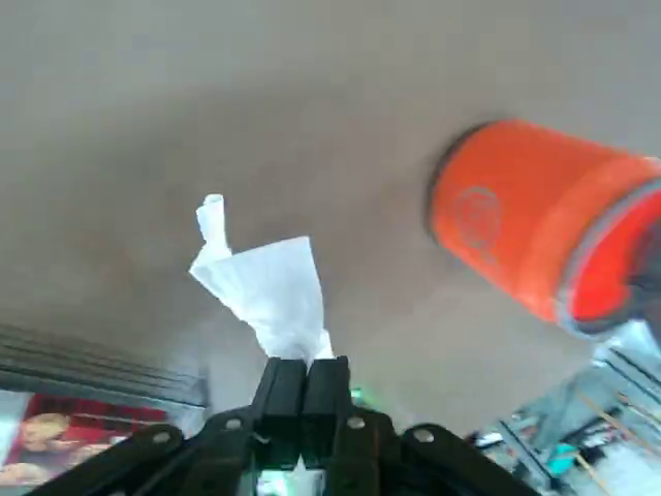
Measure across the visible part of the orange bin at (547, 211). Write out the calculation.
Physical span ~ 17.0 cm
Edges: (515, 296), (568, 136)
Apparent span = sqrt((568 - 515)**2 + (296 - 136)**2) = 169 px
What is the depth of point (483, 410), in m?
0.78
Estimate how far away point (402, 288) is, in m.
0.55
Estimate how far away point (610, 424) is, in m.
2.73
